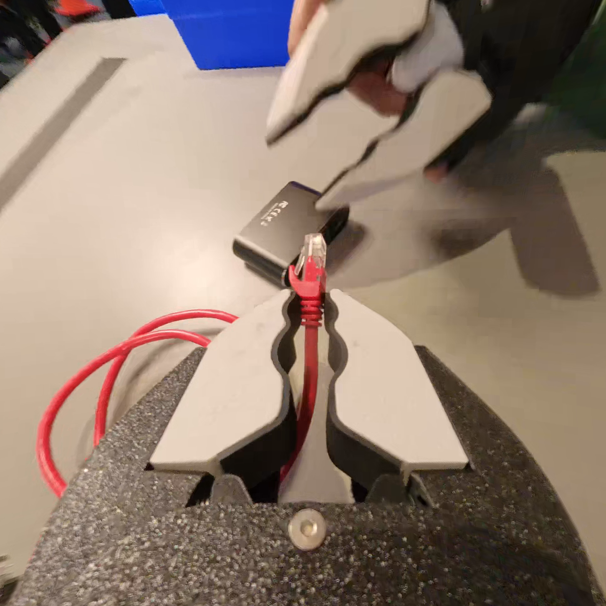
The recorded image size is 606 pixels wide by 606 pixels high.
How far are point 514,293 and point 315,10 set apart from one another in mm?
186

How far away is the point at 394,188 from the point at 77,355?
269 millimetres

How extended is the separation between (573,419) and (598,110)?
215mm

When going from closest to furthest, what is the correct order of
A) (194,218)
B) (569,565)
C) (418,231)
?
1. (569,565)
2. (418,231)
3. (194,218)

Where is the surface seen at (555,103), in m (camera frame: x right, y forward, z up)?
(0.184, 0.228, 0.144)

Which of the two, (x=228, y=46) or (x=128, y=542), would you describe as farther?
(x=228, y=46)

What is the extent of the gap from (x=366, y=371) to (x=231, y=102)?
1.224 feet

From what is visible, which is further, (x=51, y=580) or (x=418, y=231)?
(x=418, y=231)

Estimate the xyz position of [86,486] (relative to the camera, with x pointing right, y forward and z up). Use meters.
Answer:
(-0.041, 0.058, -0.035)

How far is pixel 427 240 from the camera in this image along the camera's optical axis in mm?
217

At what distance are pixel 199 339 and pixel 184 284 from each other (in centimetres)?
6.4

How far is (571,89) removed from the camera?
21.3 centimetres

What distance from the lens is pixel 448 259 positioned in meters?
0.21

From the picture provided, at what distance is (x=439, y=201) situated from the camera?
0.759 feet

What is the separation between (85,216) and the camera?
306 millimetres

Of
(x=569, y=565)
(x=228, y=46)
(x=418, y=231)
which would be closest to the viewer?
(x=569, y=565)

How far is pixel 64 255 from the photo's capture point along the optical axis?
0.28 metres

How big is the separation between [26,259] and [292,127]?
28.7 cm

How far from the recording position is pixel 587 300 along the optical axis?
175mm

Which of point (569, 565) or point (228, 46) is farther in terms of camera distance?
point (228, 46)

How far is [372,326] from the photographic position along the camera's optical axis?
102mm

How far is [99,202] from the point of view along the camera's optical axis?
1.023 feet

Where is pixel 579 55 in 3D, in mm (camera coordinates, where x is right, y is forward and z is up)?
(173, 197, 153)
